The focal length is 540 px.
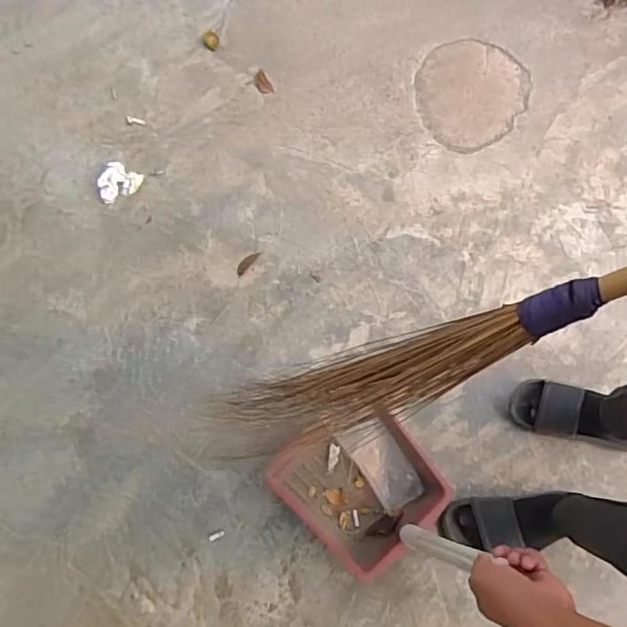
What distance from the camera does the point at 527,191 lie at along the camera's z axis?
1.276 metres

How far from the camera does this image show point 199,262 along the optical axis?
123.7 cm

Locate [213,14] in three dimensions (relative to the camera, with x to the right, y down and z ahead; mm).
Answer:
(-272, -819, 1475)

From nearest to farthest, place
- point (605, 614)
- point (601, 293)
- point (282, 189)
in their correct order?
1. point (601, 293)
2. point (605, 614)
3. point (282, 189)

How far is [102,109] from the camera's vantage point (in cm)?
136.9

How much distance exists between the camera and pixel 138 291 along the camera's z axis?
3.949ft

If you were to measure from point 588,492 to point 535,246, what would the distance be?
0.535 m

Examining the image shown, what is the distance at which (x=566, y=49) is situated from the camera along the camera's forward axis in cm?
138.9

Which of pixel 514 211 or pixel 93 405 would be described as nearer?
pixel 93 405

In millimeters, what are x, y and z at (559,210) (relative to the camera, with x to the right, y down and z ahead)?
(573, -240, 1257)

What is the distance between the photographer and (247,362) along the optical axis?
116.3 centimetres

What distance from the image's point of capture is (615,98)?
1.338m

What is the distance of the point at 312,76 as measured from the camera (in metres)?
1.400

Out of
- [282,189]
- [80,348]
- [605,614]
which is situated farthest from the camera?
[282,189]

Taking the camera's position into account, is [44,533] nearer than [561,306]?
No

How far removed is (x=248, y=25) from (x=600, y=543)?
143.9 centimetres

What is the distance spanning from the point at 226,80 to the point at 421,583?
4.106ft

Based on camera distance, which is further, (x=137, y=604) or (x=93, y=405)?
(x=93, y=405)

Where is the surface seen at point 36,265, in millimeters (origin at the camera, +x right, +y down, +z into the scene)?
(-630, -109, 1228)

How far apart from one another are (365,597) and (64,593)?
1.864 ft

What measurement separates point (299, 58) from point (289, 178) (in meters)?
0.369

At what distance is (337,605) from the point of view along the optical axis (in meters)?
1.010

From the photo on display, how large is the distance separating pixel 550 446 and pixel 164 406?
0.794 m
